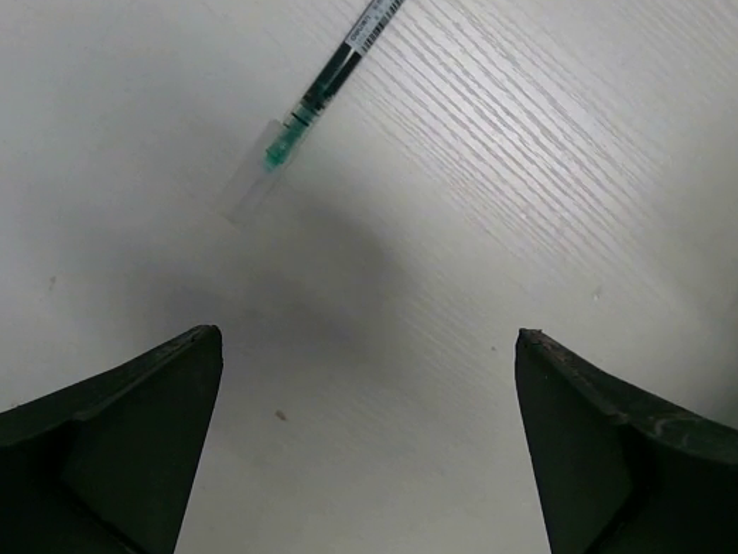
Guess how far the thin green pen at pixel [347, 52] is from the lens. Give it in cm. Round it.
21
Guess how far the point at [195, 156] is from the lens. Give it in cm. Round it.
23
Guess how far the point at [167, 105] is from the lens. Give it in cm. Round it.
22
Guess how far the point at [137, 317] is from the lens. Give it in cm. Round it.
25
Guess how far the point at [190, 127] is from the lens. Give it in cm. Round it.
23
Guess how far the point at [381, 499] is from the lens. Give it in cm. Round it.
27
